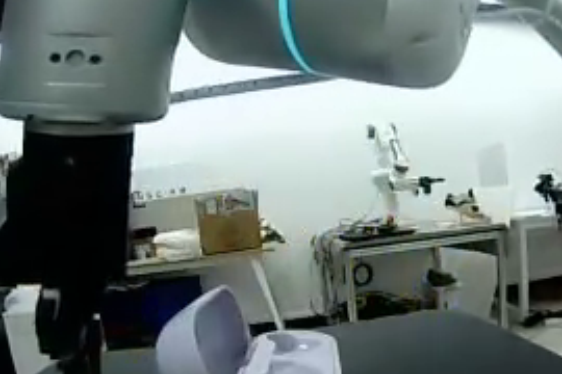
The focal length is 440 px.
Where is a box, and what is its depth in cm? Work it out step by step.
Pixel: (227, 215)
Endpoints: (199, 225), (259, 216)
Size in the image = sqrt((259 - 199)^2 + (225 - 216)^2) = 61 px
Physical size ≈ 34.3 cm
Depth = focal length * physical size / size in the image = 440 * 34.3 / 61 = 247.4 cm
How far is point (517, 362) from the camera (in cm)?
43.8
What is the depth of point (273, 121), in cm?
306.2
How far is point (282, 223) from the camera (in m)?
3.084
